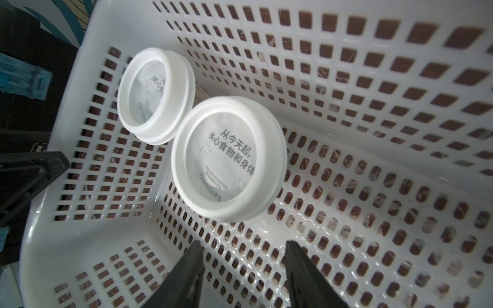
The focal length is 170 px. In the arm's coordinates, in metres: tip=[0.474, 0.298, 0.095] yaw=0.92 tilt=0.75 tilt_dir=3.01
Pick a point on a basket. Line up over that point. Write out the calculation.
Basket: at (370, 77)
Spot straight below the gripper: (275, 224)
Offset right in the image: about 0.067 m
Offset up in the image: about 0.084 m
Image right, in the arm's axes = (cos(yaw), sin(yaw)) = (cos(0.92), sin(0.92)) = (0.606, 0.796)
Image up, in the arm's axes = (-sin(yaw), cos(yaw)) = (-0.796, 0.606)
Move = offset right * image right + offset up * image up = 0.067 * (0.606, 0.796) + 0.084 * (-0.796, 0.606) = (-0.026, 0.104) m
Target = tip + move = (0.474, 0.298) + (-0.026, 0.104) = (0.448, 0.402) m
Distance to move = sqrt((-0.026)^2 + 0.104^2) = 0.107 m
Lined up to begin with (within 0.02 m)? 0.107 >= 0.02, so no
